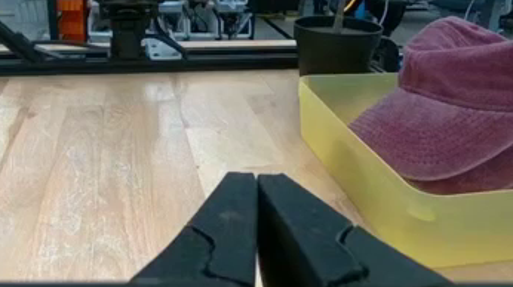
Prompt: Of the hat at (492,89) and the stitched brim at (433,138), which is smaller once you account for perspective?
Response: The stitched brim

Prompt: Horizontally speaking, does the hat need to move left or right to be in the middle of the image?
Response: Left

Prompt: Ignoring left and right, is the hat up or down from the stitched brim in the picture?
Response: Up

